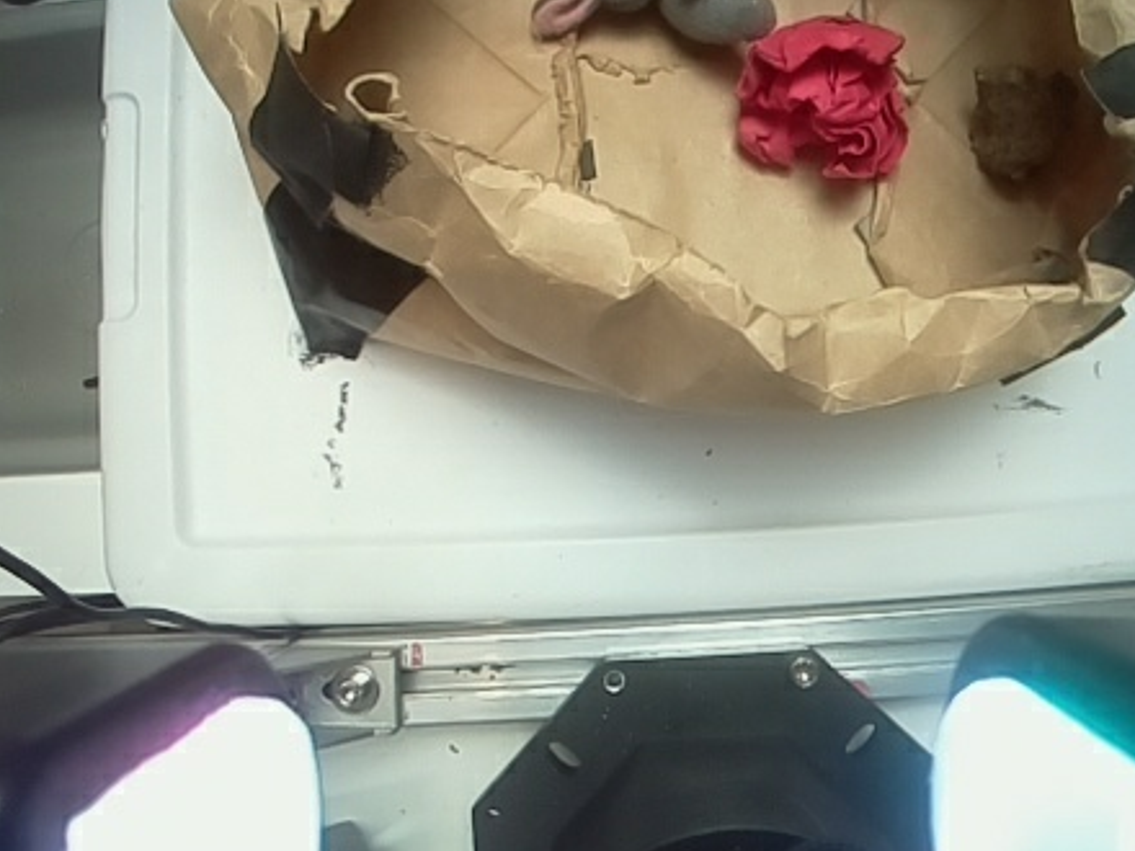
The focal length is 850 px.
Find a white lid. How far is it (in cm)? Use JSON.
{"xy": [669, 483], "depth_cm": 29.2}
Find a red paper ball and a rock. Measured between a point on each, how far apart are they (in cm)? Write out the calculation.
Red paper ball: at (826, 99), depth ≈ 26.2 cm
Rock: at (1012, 125), depth ≈ 27.2 cm
Gap in the image plane ≈ 6.4 cm
Depth gap = 27.2 - 26.2 = 1.0 cm
Straight-line distance = √(gap in the image plane² + depth gap²) = √(6.4² + 1.0²) = 6.5 cm
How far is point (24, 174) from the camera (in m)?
0.337
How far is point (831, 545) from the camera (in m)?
0.288
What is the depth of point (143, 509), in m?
0.300
